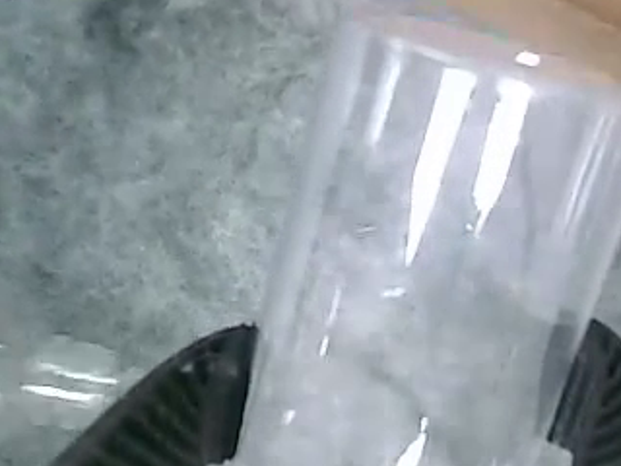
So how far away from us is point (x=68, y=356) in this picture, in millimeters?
Maybe 230 millimeters.
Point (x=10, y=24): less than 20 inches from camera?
yes
